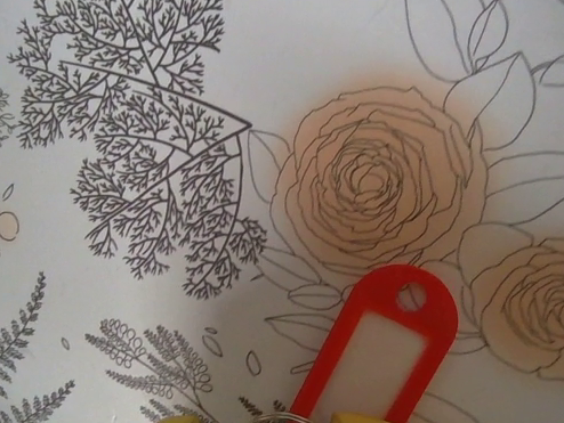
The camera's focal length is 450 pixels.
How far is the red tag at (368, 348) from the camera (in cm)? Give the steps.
Actual span ≈ 2.2 cm
Endpoints: (332, 328), (428, 381)
Span in pixels = √((428 − 332)² + (381 − 328)²) = 110 px
Distance from the camera = focal length × actual span / span in pixels = 450 × 2.2 / 110 = 9.0 cm
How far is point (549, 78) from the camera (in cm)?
8.1
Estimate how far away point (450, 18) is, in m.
0.08
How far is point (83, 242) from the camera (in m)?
0.11
